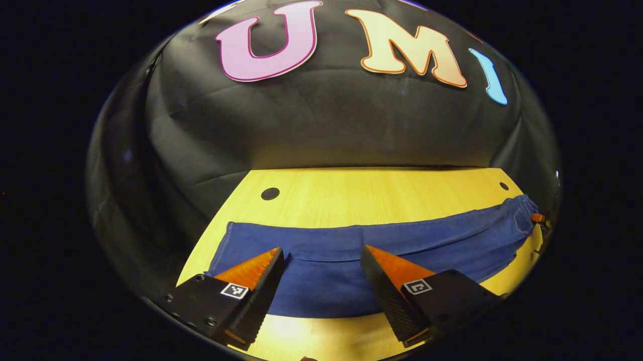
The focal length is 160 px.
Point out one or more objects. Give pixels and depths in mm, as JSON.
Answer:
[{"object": "yellow wooden table", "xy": [361, 195], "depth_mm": 400}, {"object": "jeans", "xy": [351, 255], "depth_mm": 253}]

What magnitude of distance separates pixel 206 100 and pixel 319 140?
37.5 centimetres

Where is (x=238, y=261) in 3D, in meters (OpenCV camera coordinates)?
(-0.165, 0.176, 0.254)

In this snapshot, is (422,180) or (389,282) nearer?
(389,282)

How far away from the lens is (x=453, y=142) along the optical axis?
386 millimetres

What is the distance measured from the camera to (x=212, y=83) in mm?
278

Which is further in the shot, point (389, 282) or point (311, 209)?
point (311, 209)

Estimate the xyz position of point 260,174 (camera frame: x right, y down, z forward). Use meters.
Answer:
(-0.210, -0.037, 0.525)

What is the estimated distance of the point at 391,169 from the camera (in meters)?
0.48

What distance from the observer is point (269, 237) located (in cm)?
30.8

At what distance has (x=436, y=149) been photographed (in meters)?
0.42

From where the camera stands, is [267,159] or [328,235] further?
[267,159]

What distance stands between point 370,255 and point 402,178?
38.2 cm

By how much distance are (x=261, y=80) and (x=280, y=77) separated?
1.92 inches

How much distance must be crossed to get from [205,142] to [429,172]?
0.77 meters

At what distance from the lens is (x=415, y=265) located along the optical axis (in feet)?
0.31

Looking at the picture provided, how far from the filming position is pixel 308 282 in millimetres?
216

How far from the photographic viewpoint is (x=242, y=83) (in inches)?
11.90
